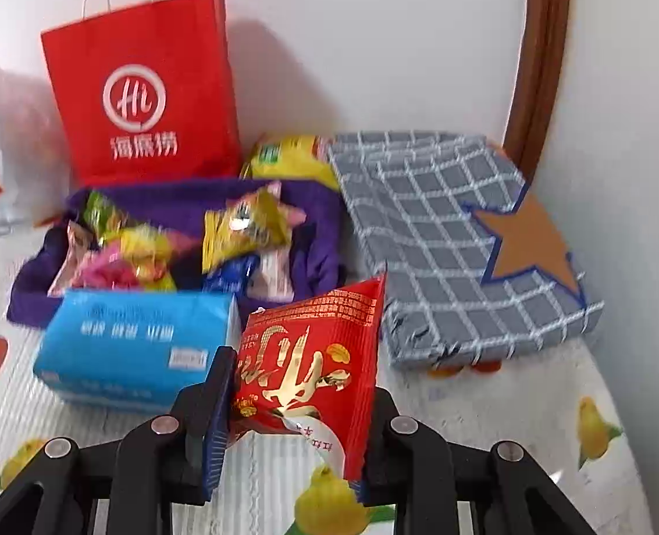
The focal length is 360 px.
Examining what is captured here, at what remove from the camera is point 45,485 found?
4.4cm

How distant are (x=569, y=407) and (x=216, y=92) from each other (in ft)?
1.603

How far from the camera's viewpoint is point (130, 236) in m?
0.288

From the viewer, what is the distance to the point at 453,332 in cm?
28.2

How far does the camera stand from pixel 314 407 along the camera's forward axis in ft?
0.256

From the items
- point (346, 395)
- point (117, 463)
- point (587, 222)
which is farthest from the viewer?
point (587, 222)

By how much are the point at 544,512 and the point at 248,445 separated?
22.3 cm

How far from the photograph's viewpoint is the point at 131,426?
0.228 metres

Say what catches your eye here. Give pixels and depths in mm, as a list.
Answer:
- red snack packet (306, 366): 86 mm

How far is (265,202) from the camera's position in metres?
0.314

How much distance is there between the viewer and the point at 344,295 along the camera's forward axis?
0.096 metres

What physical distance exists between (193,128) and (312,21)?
0.230 m

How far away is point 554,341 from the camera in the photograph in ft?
0.989

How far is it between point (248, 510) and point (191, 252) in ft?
0.768

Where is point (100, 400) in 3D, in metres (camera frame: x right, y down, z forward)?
(-0.172, 0.104, 0.221)

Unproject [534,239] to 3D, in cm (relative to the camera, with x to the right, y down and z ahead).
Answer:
(24.6, -3.3, 37.6)

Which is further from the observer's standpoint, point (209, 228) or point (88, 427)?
point (209, 228)

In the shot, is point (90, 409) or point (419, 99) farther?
point (419, 99)
